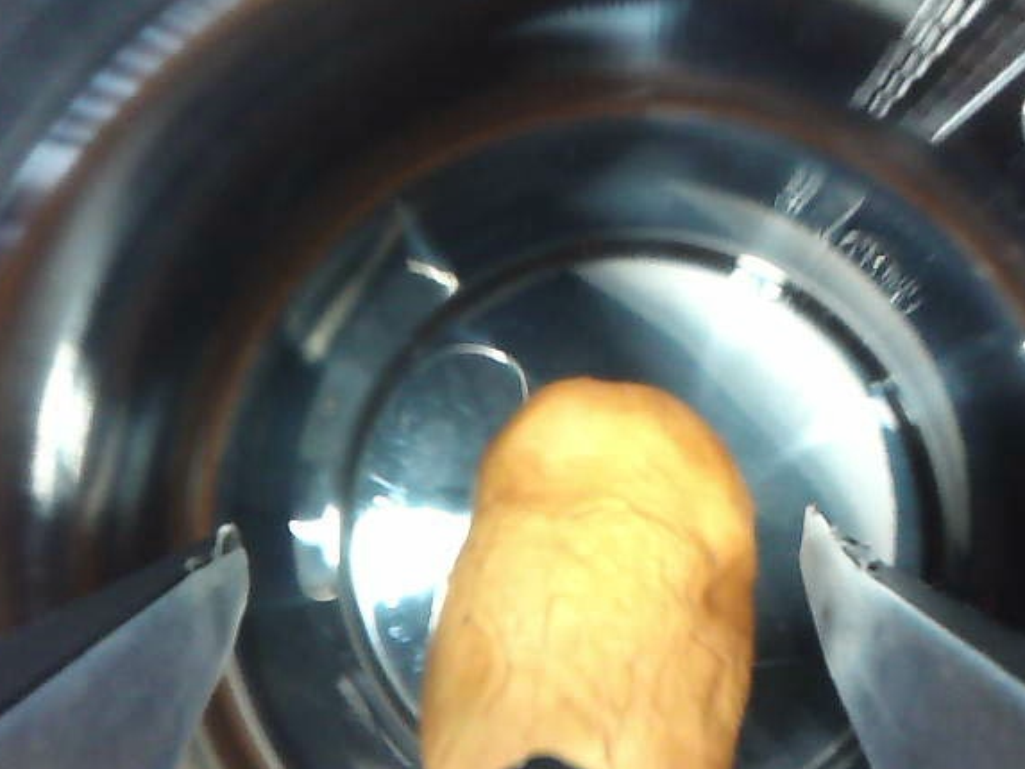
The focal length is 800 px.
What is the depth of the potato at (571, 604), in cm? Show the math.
Real size ~ 4.5 cm
Opposite edges: (446, 599), (751, 612)
Apparent size = sqrt((751 - 446)**2 + (612 - 599)**2) = 305 px
Distance from the camera = focal length * real size / apparent size = 800 * 4.5 / 305 = 11.8 cm
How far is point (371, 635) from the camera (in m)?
0.192
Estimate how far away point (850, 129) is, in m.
0.165
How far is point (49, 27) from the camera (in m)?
0.108
